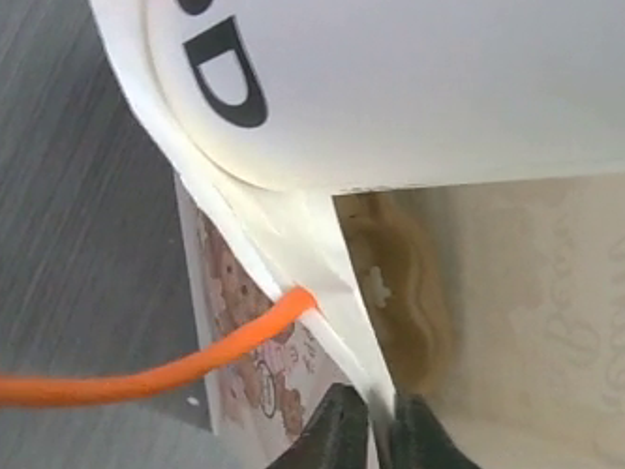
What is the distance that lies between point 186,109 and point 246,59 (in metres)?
0.021

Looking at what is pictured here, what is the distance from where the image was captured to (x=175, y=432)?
1.237 feet

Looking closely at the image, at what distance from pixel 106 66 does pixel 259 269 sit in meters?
0.273

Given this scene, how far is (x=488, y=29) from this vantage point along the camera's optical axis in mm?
95

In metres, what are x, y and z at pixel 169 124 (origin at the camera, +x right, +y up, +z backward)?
(-0.026, 0.020, -0.144)

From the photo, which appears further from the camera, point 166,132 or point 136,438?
point 136,438

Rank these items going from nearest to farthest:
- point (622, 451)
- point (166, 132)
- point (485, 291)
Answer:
point (166, 132)
point (622, 451)
point (485, 291)

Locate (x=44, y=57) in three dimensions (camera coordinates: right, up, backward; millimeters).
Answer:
(-127, 83, -376)

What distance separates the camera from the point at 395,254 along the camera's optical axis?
1.153ft

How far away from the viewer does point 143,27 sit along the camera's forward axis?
0.145m

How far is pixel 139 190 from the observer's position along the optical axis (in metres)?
0.383

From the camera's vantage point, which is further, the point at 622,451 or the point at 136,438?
the point at 136,438

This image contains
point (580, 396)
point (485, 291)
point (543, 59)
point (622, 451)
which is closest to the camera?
point (543, 59)

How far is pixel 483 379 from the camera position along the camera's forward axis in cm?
31.7

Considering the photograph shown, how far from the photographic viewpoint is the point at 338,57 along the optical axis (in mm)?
113

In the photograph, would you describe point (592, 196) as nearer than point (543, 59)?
No

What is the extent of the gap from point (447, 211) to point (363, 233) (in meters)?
0.043

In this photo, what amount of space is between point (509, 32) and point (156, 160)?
1.020ft

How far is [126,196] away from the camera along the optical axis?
0.381 meters

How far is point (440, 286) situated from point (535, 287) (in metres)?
0.072

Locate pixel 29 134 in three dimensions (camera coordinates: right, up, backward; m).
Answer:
(-0.133, 0.046, -0.371)

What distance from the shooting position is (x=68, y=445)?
0.362 meters

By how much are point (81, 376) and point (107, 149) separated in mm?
112
